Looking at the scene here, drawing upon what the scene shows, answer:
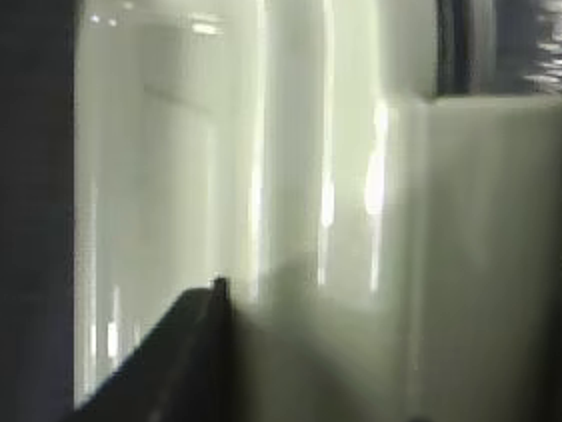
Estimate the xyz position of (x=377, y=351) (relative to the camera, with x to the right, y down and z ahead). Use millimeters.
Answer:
(9, 14, 97)

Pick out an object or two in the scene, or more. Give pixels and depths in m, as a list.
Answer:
- lunch box [281,173]: 0.103 m

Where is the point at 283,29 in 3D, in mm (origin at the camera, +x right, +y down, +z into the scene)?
(0, -19, 102)

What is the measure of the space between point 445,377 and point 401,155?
2.2 centimetres

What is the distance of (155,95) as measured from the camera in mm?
131

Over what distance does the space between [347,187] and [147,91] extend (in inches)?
1.78

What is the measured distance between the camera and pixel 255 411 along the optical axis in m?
0.111

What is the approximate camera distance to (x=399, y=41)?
95mm

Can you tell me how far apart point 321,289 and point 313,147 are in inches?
0.57

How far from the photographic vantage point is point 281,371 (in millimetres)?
107

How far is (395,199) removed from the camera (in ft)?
0.310

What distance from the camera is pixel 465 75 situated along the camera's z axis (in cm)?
10.0

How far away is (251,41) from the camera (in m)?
0.105

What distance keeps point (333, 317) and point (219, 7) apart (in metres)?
0.038

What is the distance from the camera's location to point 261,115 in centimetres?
10.4
